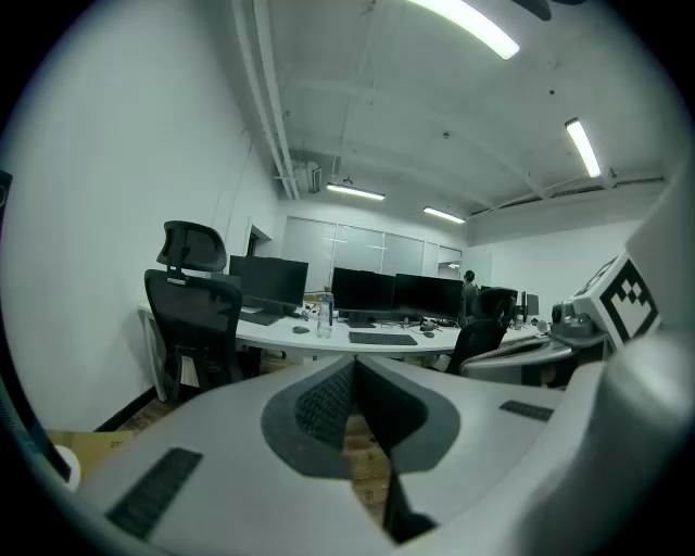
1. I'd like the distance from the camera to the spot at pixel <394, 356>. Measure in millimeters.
853 mm
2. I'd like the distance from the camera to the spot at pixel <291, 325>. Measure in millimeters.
1045 mm
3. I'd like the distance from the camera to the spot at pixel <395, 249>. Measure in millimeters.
3915 mm
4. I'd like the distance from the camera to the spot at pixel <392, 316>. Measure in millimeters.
1459 mm
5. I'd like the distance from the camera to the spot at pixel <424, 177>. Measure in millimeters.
2988 mm
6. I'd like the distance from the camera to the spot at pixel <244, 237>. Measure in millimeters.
2201 mm
